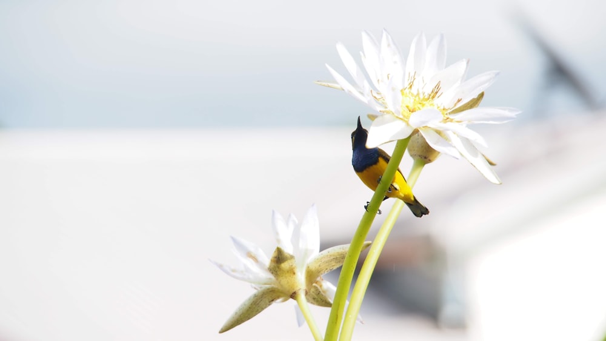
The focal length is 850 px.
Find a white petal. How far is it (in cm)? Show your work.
Position in the image: (487, 115)
Edges: (451, 117), (521, 111)
Size in the image = sqrt((521 - 451)^2 + (117 - 111)^2) = 70 px
Real size ≈ 5.7 cm
Depth = focal length * real size / size in the image = 850 * 5.7 / 70 = 69.2 cm
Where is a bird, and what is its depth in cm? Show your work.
Position in the image: (376, 169)
Edges: (351, 133), (420, 215)
Size in the image = sqrt((420 - 351)^2 + (215 - 133)^2) = 107 px
Real size ≈ 9.5 cm
Depth = focal length * real size / size in the image = 850 * 9.5 / 107 = 75.5 cm
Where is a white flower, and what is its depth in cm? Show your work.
Position in the image: (421, 97)
Edges: (337, 50), (499, 181)
Size in the image = sqrt((499 - 337)^2 + (181 - 50)^2) = 208 px
Real size ≈ 17.7 cm
Depth = focal length * real size / size in the image = 850 * 17.7 / 208 = 72.3 cm
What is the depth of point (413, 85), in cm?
75.2
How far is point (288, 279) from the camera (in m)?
0.735
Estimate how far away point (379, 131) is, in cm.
65.7
